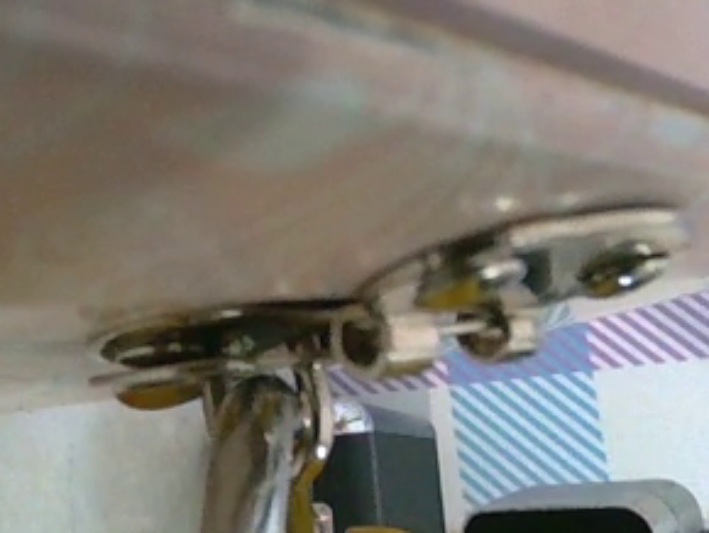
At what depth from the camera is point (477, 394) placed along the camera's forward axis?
0.615 metres

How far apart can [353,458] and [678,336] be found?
0.985 feet

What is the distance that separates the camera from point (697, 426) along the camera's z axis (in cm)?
58.8

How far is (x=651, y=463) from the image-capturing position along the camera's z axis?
1.937 ft

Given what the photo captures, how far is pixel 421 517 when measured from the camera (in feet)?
1.556

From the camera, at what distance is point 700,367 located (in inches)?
23.30

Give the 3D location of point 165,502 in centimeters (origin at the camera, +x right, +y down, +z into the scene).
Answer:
(-6.8, 8.4, 34.2)

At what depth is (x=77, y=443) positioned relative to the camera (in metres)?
0.285

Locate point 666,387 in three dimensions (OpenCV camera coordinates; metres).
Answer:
(0.186, 0.072, 0.594)

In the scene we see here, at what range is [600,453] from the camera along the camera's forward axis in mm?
597

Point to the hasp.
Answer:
[499, 284]

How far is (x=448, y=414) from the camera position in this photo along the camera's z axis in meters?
0.617
